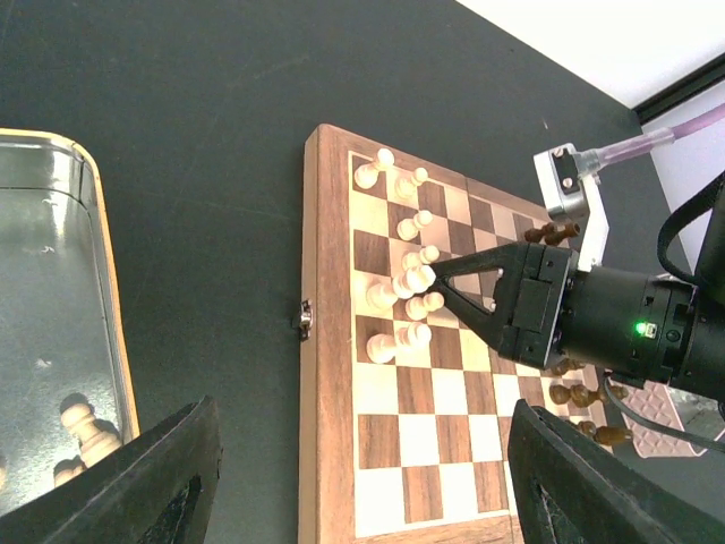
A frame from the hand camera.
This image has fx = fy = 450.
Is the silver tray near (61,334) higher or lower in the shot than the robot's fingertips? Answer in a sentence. In the shot, the silver tray near (61,334) appears higher than the robot's fingertips.
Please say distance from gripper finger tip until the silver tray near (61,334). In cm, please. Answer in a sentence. The silver tray near (61,334) is located 18.9 centimetres from the end effector's fingertips.
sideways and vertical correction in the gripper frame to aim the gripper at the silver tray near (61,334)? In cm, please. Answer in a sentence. The alignment correction needed for the silver tray near (61,334) in the gripper's own frame is 14.9 centimetres left and 4.7 centimetres down.
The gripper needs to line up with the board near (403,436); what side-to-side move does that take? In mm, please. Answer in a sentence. Centering the tool tip on the board near (403,436) calls for a sideways translation of 22 millimetres right.
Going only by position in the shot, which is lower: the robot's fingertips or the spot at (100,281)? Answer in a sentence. In the shot, the robot's fingertips appear lower than the spot at (100,281).
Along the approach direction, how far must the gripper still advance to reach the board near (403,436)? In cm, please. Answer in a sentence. Moving straight along its axis, the tool tip reaches the level of the board near (403,436) after 13.2 centimetres.
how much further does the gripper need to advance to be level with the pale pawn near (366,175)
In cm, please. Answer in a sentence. Along the gripper's pointing direction, the pale pawn near (366,175) lies ahead of the fingertips by 24.4 centimetres.
